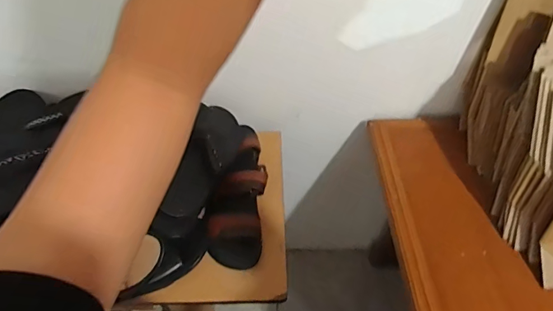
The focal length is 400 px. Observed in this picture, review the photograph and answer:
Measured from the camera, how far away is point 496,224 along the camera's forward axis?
784 millimetres

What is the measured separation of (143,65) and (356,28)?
25.35 inches

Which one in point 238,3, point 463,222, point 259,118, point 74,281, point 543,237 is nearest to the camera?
point 74,281

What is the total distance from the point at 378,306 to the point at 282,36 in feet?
3.381

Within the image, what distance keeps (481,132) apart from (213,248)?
1.974ft

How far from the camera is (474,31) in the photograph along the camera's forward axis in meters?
0.815

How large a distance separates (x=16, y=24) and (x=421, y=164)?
96.4 cm

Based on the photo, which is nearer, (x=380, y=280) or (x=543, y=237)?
(x=543, y=237)

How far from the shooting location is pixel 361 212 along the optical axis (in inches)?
56.03

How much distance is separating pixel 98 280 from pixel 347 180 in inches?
48.34

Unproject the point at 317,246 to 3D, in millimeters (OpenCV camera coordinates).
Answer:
(148, 327, 1444)

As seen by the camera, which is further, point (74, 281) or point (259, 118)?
point (259, 118)

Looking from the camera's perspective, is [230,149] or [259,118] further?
[259,118]

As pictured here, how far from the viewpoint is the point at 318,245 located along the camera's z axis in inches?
56.82

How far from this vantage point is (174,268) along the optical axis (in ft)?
2.354

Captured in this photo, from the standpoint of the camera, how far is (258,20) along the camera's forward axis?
2.500 feet

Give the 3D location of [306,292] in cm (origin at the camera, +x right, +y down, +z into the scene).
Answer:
(10.7, 49.0, 143.9)

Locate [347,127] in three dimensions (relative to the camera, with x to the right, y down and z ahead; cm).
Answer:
(17.7, -6.9, 100.2)

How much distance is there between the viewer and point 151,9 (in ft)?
0.757

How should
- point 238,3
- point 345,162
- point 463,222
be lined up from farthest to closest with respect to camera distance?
point 345,162 → point 463,222 → point 238,3

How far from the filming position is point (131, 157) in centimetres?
23.3

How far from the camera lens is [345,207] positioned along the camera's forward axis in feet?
4.654

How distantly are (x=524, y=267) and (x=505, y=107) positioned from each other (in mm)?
305
